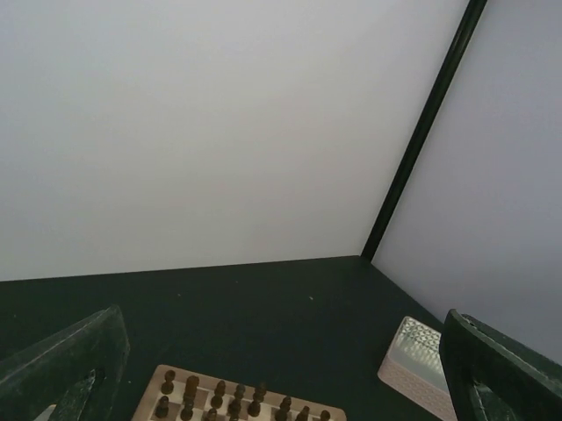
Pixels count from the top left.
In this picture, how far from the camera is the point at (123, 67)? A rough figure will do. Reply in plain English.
I'd estimate 553 mm.
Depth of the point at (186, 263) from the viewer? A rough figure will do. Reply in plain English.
802 mm from the camera.
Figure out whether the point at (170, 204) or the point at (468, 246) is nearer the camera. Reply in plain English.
The point at (170, 204) is nearer the lens.
